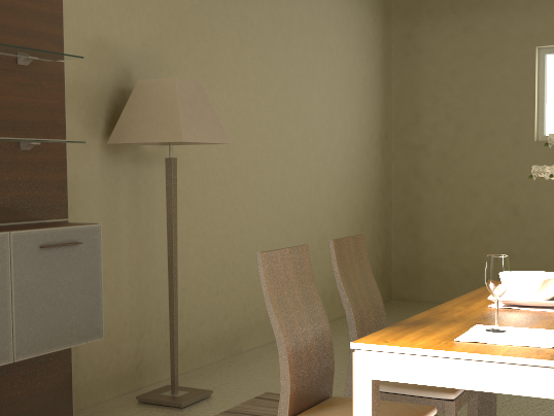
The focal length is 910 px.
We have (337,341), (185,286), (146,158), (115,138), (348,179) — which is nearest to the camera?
(115,138)

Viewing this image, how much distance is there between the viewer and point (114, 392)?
5.15 meters

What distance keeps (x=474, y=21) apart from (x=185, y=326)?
4417 mm

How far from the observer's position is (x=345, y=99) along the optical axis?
7.93m

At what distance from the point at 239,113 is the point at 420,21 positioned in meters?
3.14

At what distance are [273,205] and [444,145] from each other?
2.56 m

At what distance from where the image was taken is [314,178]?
7412 millimetres

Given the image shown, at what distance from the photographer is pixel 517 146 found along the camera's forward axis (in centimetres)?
838

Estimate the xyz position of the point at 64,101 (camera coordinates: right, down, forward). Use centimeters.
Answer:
(-109, -55, 470)

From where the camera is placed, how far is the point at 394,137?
893cm

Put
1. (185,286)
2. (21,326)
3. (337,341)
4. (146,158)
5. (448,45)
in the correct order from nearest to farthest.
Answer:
(21,326)
(146,158)
(185,286)
(337,341)
(448,45)

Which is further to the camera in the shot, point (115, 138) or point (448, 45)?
point (448, 45)

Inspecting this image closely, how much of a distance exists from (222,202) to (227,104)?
661 millimetres

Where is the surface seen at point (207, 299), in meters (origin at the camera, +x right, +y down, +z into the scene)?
(-0.46, 0.60, 6.00)

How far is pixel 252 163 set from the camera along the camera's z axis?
651cm

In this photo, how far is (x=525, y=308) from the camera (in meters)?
3.23

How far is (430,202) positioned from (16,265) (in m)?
5.52

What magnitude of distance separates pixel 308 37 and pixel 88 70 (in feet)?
9.00

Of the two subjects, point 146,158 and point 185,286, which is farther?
point 185,286

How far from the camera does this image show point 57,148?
4651mm

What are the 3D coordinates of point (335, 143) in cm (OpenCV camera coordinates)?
(49, -54, 776)

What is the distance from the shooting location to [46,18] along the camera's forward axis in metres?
4.58

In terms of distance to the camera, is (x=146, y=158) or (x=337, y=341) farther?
(x=337, y=341)
